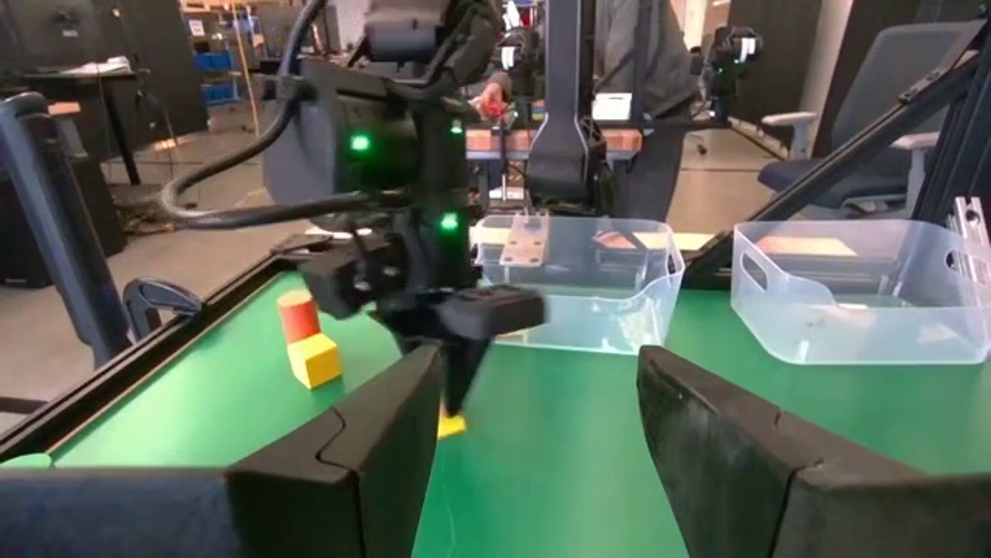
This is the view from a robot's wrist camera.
the yellow block at [315, 358] grip opening	3.7 cm.
